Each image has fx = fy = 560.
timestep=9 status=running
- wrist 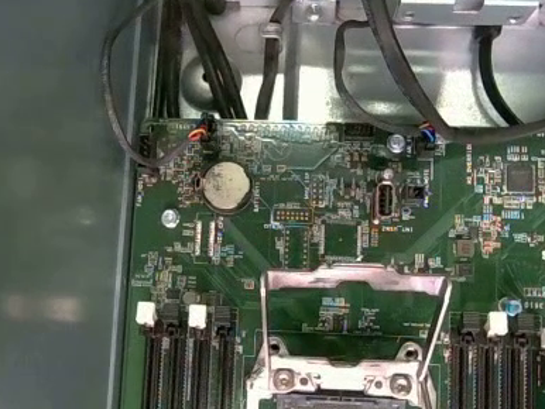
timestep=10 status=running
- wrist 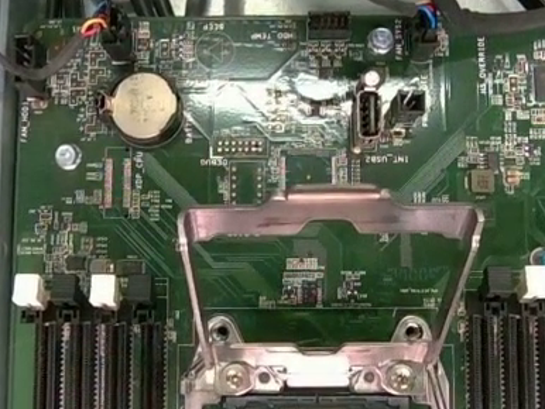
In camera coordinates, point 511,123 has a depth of seventeen centimetres.
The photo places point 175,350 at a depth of sixteen centimetres.
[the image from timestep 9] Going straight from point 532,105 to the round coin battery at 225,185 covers fourteen centimetres.
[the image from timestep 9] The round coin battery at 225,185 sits twenty-three centimetres from the camera.
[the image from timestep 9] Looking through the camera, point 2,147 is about fourteen centimetres away.
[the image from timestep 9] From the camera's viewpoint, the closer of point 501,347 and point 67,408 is point 67,408.
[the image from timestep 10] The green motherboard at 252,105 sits seventeen centimetres from the camera.
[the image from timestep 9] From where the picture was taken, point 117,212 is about twenty-three centimetres away.
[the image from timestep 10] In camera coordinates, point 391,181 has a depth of seventeen centimetres.
